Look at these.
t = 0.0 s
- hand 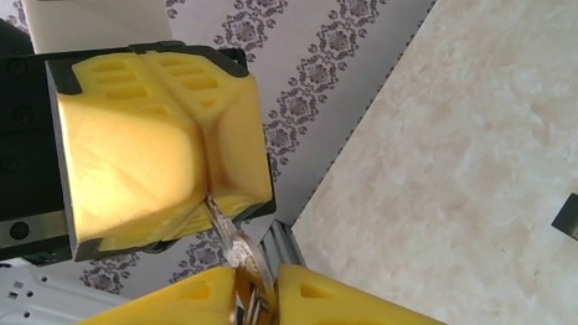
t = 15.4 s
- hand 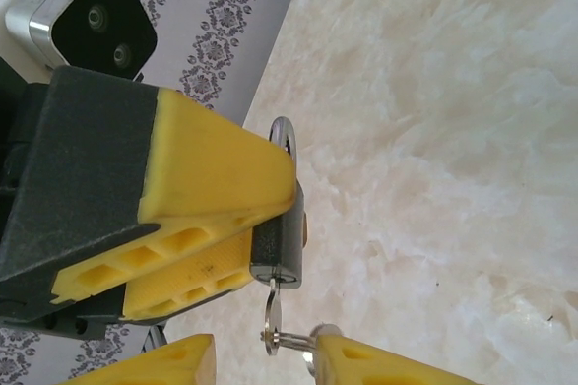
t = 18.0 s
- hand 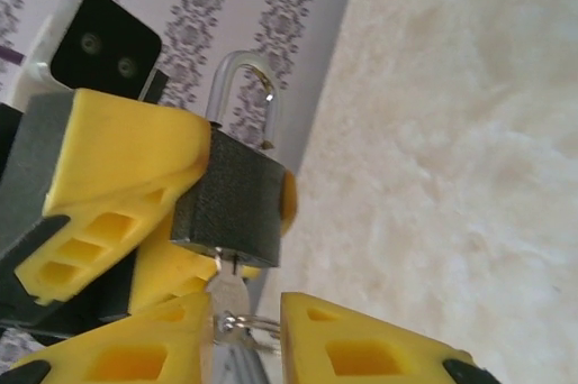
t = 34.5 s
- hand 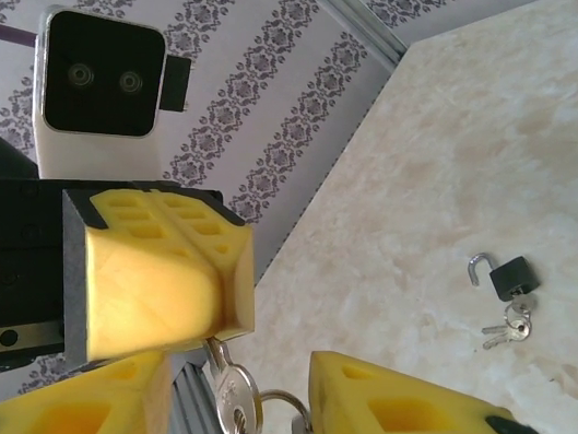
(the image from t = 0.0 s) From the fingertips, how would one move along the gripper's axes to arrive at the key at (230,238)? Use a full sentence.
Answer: The move that takes the tool tip to the key at (230,238), in its own frame, is 0.5 centimetres left, 0.8 centimetres up and 0.6 centimetres forward.
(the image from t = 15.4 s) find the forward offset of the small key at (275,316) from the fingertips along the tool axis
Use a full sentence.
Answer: Moving straight along its axis, the tool tip reaches the level of the small key at (275,316) after 1.4 centimetres.
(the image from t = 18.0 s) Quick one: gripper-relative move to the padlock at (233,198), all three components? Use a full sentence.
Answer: Using the gripper's own axes, the move from the fingertips to the padlock at (233,198) is 0.3 centimetres left, 1.5 centimetres up and 2.1 centimetres forward.
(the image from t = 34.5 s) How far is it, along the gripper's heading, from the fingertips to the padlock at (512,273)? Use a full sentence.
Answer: The padlock at (512,273) lies ahead of the gripper tips, along the gripper axis, by 23.2 centimetres.
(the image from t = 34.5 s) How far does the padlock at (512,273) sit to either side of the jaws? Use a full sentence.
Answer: Centering the tool tip on the padlock at (512,273) calls for a sideways translation of 23.4 centimetres right.
